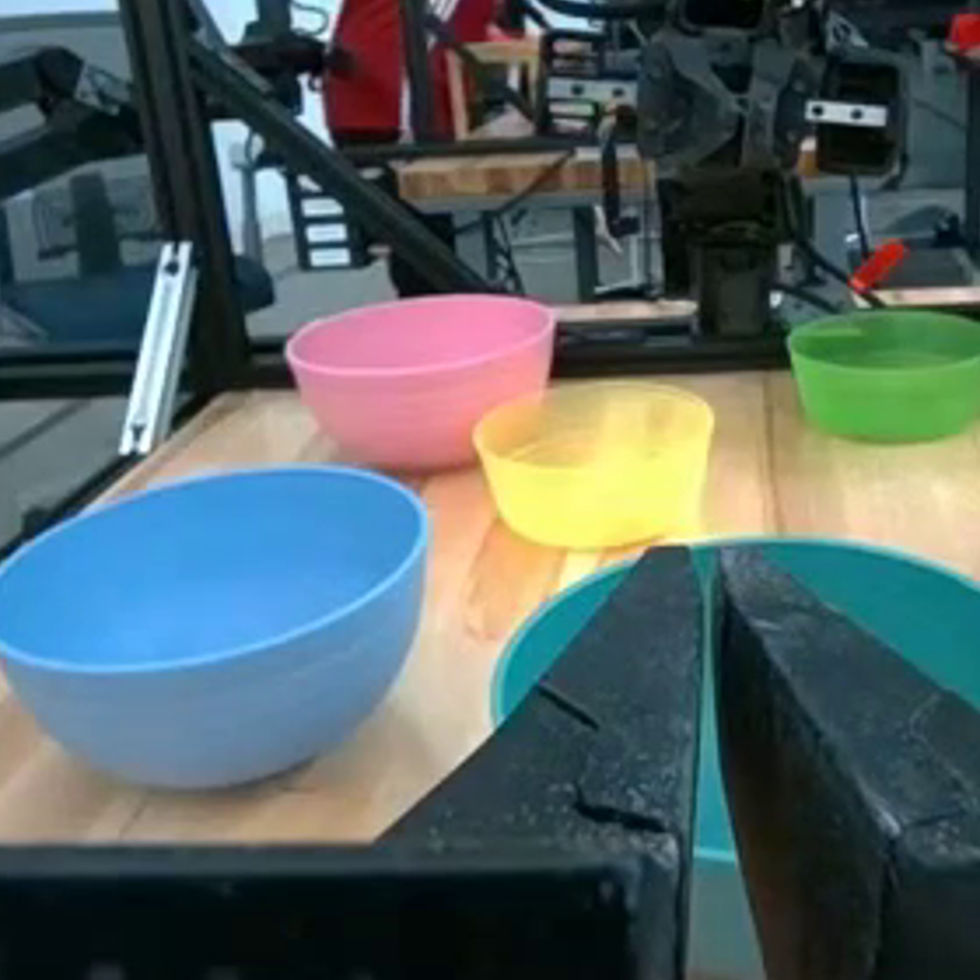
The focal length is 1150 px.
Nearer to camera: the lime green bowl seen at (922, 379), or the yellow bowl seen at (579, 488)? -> yellow bowl
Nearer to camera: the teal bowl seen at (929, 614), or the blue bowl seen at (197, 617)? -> teal bowl
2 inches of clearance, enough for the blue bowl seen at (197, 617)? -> No
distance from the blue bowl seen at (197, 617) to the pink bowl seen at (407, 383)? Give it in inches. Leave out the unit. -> 6.8
